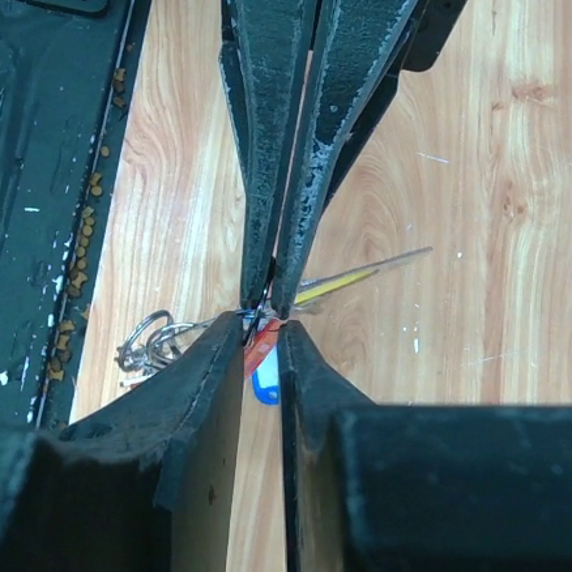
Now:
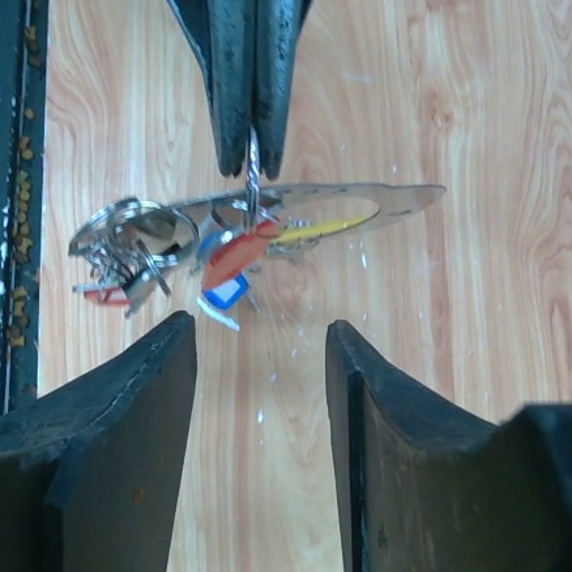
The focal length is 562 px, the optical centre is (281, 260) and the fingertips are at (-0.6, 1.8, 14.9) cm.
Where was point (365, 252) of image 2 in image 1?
[418, 337]
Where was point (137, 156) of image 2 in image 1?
[203, 207]
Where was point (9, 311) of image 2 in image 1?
[54, 344]
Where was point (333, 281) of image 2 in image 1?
[382, 361]
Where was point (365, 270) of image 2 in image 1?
[416, 355]
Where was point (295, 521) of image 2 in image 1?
out of view
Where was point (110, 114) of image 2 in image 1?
[183, 163]
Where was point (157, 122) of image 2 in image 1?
[228, 176]
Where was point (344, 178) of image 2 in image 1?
[406, 257]
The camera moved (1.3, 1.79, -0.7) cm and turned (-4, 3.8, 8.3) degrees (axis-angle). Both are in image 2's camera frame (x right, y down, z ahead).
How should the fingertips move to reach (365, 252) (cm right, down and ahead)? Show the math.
Match in image 1: (418, 337)
Lens distortion: small
Corrected for the turn = (418, 337) rotated by (4, -3.8, -8.3) degrees = (385, 279)
Shift in y = 279 - 252 = 27 px
Pixels from centre = 279 - 260 = 19 px
Depth = (focal length * move down - pixels from centre * move ahead) / shift = (562 * 1.79 - 19 * (-0.7)) / 27 = (1005.98 - (-13.3)) / 27 = 1019.28 / 27 = 37.8 cm
Right of the camera = (x - centre x) * depth / focal length = (365 - 281) * 37.8 / 562 = 5.6 cm
Down from the camera = (y - centre y) * depth / focal length = (252 - 260) * 37.8 / 562 = -0.5 cm
Offset = (right, down, depth) - fingertips = (5.6, -0.5, 37.8) - (-0.6, 1.8, 14.9) = (6.2, -2.3, 22.9) cm
Would the fingertips close on that exact spot? no
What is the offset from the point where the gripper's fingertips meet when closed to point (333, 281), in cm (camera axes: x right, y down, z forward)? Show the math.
Match in image 1: (382, 361)
Lens distortion: small
Corrected for the turn = (382, 361) rotated by (4, -3.8, -8.3) degrees = (354, 308)
Shift in y = 308 - 281 = 27 px
Pixels from centre = 308 - 260 = 48 px
Depth = (focal length * move down - pixels from centre * move ahead) / shift = (562 * 1.79 - 48 * (-0.7)) / 27 = (1005.98 - (-33.6)) / 27 = 1039.58 / 27 = 38.5 cm
Right of the camera = (x - centre x) * depth / focal length = (333 - 281) * 38.5 / 562 = 3.6 cm
Down from the camera = (y - centre y) * depth / focal length = (281 - 260) * 38.5 / 562 = 1.4 cm
Offset = (right, down, depth) - fingertips = (3.6, 1.4, 38.5) - (-0.6, 1.8, 14.9) = (4.2, -0.4, 23.6) cm
Would the fingertips close on that exact spot? no
